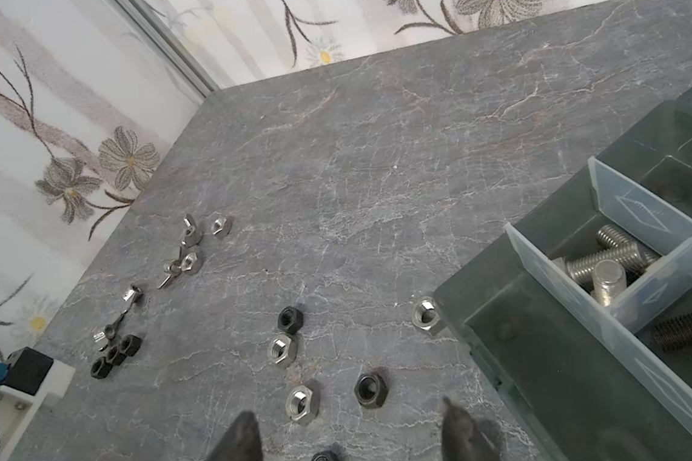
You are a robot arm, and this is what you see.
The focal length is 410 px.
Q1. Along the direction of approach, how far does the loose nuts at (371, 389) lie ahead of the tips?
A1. The forward distance from the fingertips along the approach axis to the loose nuts at (371, 389) is 15.3 centimetres.

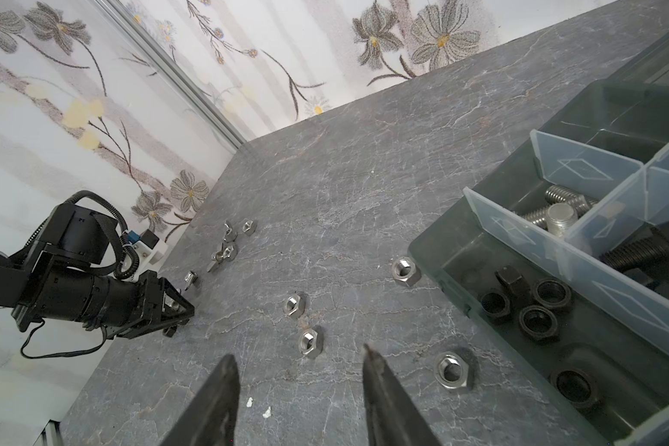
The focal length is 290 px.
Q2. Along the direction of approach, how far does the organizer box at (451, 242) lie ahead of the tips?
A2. The forward distance from the fingertips along the approach axis to the organizer box at (451, 242) is 15.1 centimetres.

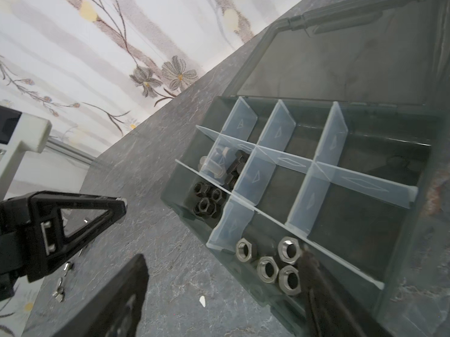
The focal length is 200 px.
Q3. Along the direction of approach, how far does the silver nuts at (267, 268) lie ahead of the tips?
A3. The forward distance from the fingertips along the approach axis to the silver nuts at (267, 268) is 8.4 centimetres.

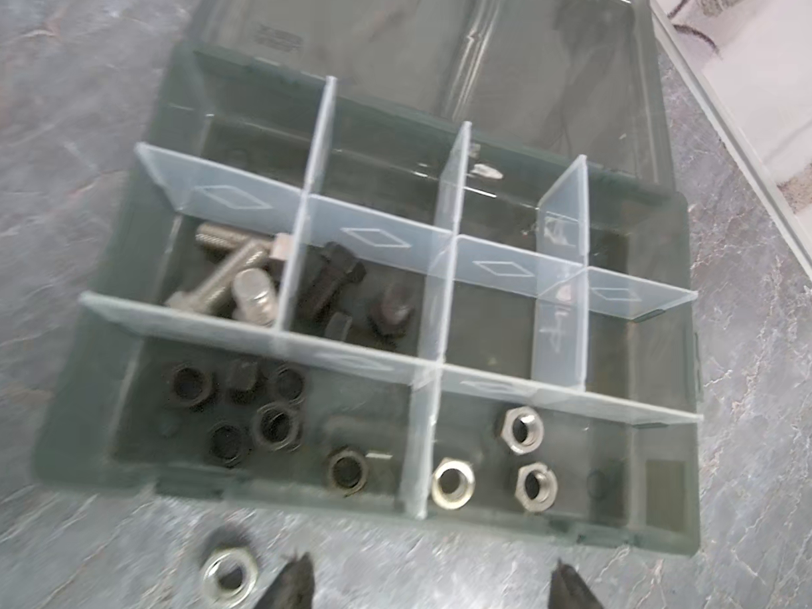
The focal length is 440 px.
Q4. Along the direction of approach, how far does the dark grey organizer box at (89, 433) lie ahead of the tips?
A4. The forward distance from the fingertips along the approach axis to the dark grey organizer box at (89, 433) is 9.4 centimetres.

